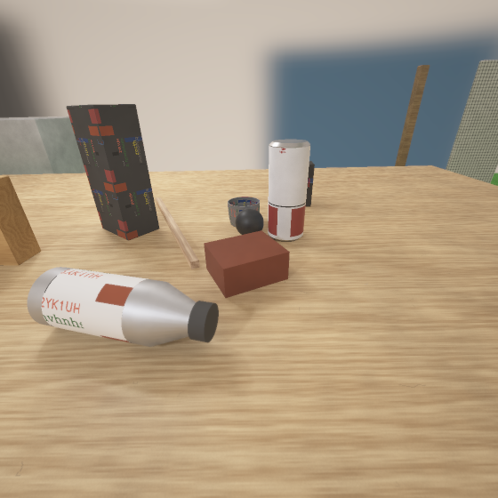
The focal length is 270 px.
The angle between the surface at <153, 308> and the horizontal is 43 degrees.
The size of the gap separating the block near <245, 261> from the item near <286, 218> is 0.044 metres.
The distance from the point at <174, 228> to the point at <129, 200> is 0.075 metres.
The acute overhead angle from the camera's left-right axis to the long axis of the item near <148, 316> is 15 degrees.
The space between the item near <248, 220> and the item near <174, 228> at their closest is 0.073 metres.
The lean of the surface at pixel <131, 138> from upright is 0 degrees.
